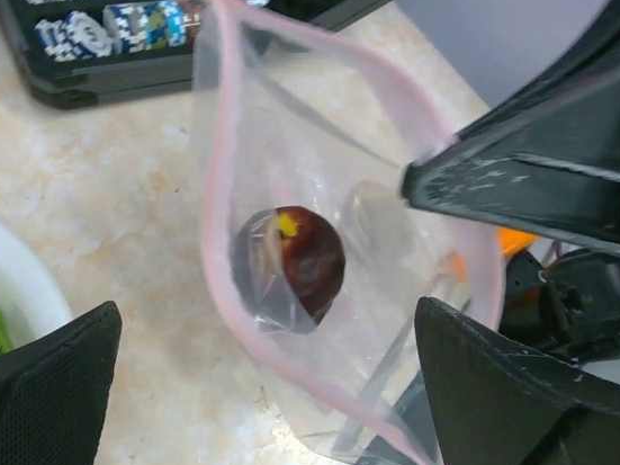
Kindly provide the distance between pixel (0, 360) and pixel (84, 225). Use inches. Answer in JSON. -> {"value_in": 11.4}
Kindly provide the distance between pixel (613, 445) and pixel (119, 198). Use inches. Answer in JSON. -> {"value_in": 14.5}
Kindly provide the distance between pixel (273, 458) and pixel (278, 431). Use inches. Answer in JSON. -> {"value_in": 0.8}
